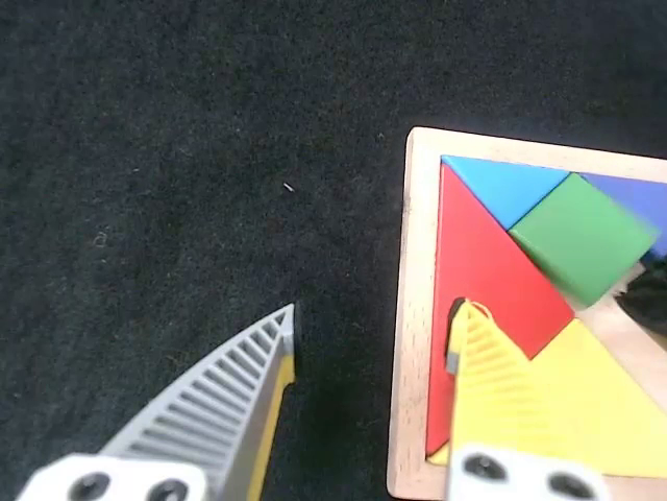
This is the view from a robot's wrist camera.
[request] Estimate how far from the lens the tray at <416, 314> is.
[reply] 155 mm.
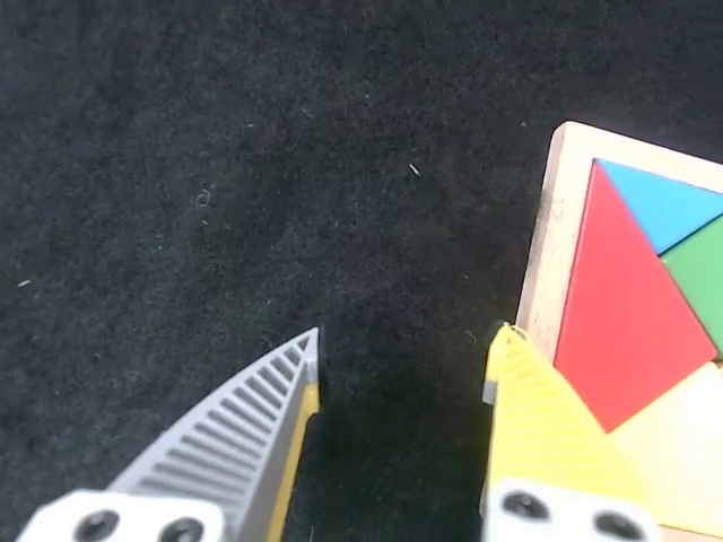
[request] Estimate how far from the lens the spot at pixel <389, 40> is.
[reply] 165 mm.
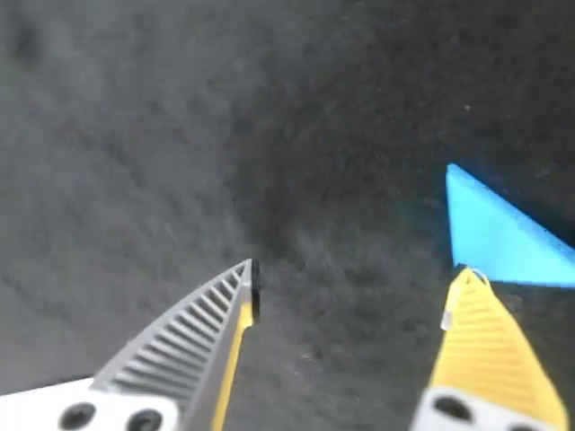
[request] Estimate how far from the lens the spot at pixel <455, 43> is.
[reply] 98 mm.
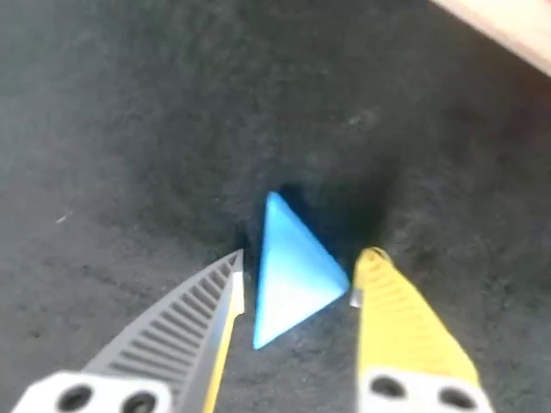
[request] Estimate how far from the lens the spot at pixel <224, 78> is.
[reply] 114 mm.
